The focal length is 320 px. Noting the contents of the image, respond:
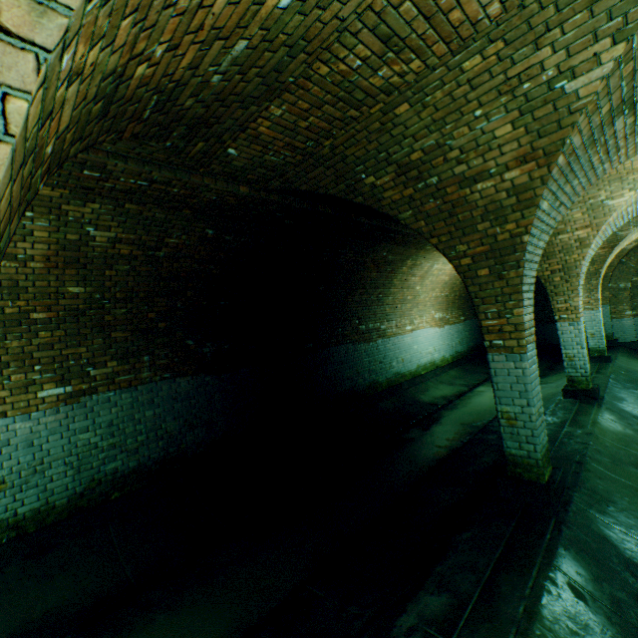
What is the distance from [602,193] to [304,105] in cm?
627

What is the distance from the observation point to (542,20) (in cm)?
220

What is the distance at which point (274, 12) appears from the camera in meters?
1.77

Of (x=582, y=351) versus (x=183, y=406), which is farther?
(x=582, y=351)

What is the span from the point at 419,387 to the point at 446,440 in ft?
12.9

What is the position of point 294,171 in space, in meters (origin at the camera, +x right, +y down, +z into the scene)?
(-0.30, -1.79, 3.89)

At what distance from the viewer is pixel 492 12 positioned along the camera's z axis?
2143 mm

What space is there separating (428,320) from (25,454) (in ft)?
39.3

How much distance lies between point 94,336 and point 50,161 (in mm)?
4447

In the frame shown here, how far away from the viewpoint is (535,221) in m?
3.52

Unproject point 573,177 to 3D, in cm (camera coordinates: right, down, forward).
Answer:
(288, -159, 360)

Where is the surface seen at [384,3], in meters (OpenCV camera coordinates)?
(0.41, -1.96, 1.99)

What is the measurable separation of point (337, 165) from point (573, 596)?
15.4 ft

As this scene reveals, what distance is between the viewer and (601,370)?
988 centimetres

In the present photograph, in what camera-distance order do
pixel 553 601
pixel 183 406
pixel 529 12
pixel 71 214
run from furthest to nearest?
pixel 183 406 → pixel 71 214 → pixel 553 601 → pixel 529 12

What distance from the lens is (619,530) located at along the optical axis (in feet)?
11.5

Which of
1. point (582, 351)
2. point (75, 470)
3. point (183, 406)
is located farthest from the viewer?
point (582, 351)

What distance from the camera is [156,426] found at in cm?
548

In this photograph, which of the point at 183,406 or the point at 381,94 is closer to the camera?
the point at 381,94

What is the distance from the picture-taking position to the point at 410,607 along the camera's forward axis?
8.80 feet

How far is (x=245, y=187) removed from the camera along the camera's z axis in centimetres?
408

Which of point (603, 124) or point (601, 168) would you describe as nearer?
point (603, 124)

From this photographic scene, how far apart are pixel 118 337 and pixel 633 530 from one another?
7.21 m
